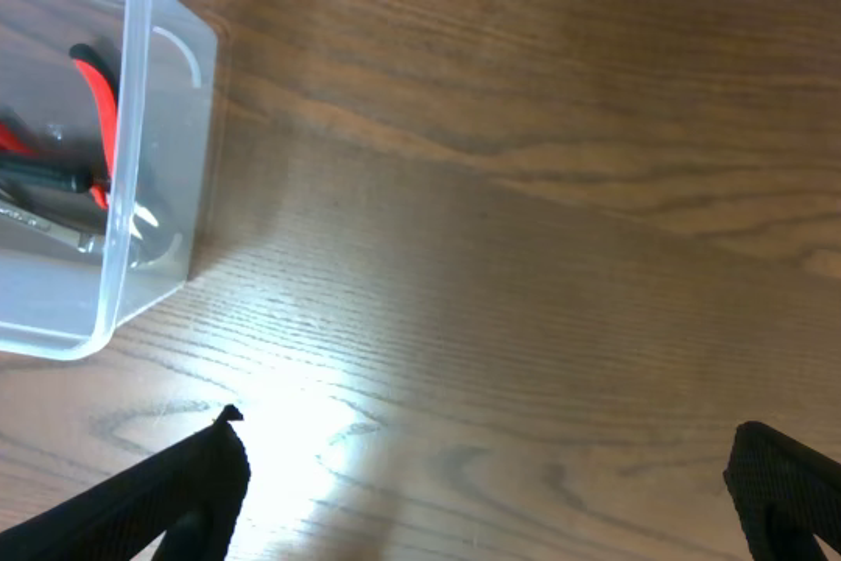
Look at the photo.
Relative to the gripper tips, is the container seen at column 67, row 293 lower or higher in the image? Higher
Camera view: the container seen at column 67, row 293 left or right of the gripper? Left
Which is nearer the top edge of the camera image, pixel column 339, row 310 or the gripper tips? Pixel column 339, row 310
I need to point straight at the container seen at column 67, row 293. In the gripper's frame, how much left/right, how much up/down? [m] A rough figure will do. Left by 0.27 m, down by 0.07 m
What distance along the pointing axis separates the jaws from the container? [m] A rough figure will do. 0.21 m
